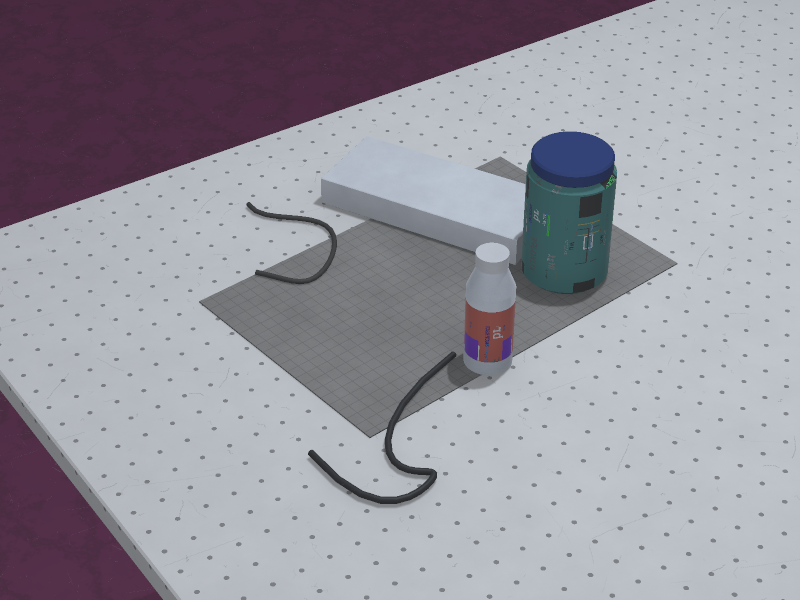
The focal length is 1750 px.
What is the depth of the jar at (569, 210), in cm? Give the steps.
Physical span ≈ 15.6 cm
Edge pixels: (564, 293), (574, 132)
Span in pixels = √((574 - 564)² + (293 - 132)²) = 161 px
Distance = focal length · physical span / span in pixels = 1750 · 15.6 / 161 = 169.6 cm
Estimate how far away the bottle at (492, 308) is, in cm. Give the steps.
Physical span ≈ 4.4 cm
Edge pixels: (465, 308), (514, 309)
Span in pixels = √((514 - 465)² + (309 - 308)²) = 49 px
Distance = focal length · physical span / span in pixels = 1750 · 4.4 / 49 = 157.1 cm
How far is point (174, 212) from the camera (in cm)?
180.6
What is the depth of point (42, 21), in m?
4.003
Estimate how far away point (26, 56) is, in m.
3.875
